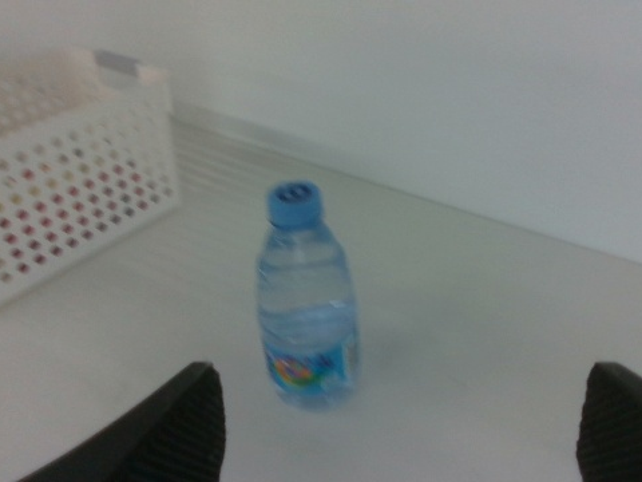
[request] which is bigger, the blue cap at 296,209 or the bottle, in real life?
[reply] The bottle.
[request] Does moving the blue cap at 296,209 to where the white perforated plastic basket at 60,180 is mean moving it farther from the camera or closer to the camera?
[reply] Farther.
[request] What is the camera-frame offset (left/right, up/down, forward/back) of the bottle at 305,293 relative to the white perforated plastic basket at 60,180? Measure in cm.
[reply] 23 centimetres right, then 8 centimetres down, then 16 centimetres back.
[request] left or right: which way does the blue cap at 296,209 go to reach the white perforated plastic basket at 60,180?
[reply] Left.
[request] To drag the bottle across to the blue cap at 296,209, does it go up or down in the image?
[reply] Up.
